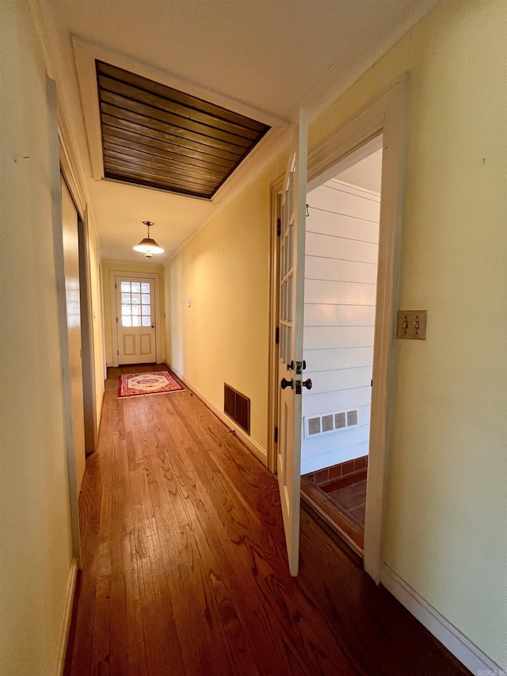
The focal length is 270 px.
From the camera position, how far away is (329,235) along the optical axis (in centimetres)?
227

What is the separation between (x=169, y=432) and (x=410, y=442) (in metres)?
2.32

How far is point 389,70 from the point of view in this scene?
1136mm

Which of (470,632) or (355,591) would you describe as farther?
(355,591)

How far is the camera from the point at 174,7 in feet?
3.35

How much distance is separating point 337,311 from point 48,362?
2.04m

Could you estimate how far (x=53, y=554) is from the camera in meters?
0.92

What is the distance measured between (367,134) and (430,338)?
97cm

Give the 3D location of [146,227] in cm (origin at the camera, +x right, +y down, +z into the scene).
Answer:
(-143, -149, 361)

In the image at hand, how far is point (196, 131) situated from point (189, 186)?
849 millimetres

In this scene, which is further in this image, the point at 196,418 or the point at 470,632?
the point at 196,418

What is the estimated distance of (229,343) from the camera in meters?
2.81

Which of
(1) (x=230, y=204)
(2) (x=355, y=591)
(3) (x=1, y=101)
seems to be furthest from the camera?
(1) (x=230, y=204)

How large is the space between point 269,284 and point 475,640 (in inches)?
75.8

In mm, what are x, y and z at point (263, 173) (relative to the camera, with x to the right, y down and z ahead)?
(78, -1297, 2109)

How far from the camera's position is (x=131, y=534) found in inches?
58.9

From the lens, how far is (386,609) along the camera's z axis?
3.67 ft

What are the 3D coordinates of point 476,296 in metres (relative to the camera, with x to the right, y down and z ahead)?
(0.74, -0.14, 0.88)

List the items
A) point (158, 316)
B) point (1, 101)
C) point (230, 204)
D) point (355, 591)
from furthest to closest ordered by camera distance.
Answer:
1. point (158, 316)
2. point (230, 204)
3. point (355, 591)
4. point (1, 101)

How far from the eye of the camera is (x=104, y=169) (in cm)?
224

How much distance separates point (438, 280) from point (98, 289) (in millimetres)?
4134

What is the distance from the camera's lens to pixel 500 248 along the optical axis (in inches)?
32.5

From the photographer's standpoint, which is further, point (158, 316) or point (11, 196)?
point (158, 316)
